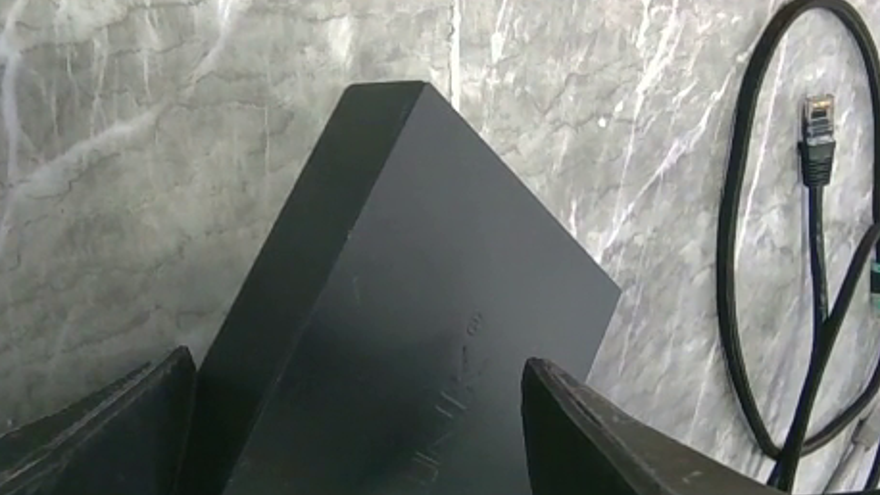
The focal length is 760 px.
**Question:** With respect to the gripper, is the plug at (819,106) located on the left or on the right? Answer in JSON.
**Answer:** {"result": "right"}

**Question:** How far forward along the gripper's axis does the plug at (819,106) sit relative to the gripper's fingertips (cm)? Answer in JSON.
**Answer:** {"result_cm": 21.2}

